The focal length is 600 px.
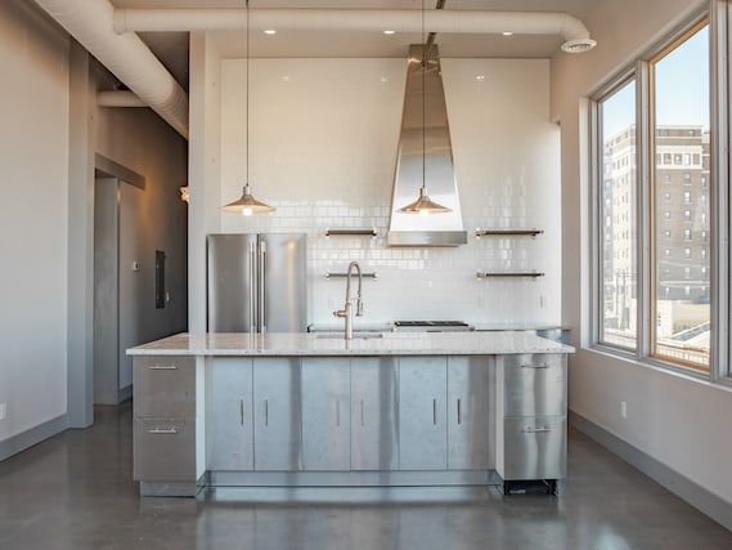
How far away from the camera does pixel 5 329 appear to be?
14.9 ft

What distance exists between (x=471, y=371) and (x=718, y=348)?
139 centimetres

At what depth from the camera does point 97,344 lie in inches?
260

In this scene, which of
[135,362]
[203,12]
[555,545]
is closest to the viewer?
[555,545]

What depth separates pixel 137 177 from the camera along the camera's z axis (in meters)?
7.15

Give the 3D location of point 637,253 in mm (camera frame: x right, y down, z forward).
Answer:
(2002, -162, 4453)

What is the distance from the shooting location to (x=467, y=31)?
489 centimetres

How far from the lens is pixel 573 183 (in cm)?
556

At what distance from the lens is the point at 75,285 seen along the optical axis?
5.52 metres

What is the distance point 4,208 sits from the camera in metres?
4.54

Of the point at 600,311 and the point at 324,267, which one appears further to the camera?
the point at 324,267

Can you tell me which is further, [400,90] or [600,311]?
[400,90]

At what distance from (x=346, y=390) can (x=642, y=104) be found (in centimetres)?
294

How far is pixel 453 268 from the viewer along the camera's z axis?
6.36 metres

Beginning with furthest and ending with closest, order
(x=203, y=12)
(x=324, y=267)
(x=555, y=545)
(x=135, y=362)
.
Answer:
(x=324, y=267)
(x=203, y=12)
(x=135, y=362)
(x=555, y=545)

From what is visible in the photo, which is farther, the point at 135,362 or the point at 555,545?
the point at 135,362

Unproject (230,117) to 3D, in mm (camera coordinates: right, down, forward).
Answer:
(-1425, -1655, 6322)

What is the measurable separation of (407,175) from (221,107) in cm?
213

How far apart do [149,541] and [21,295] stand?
8.81 feet

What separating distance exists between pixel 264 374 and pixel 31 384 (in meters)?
2.40

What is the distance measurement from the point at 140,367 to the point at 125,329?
351cm

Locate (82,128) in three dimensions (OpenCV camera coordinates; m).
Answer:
(-2.63, -1.36, 5.56)

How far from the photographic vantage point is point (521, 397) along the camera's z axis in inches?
144
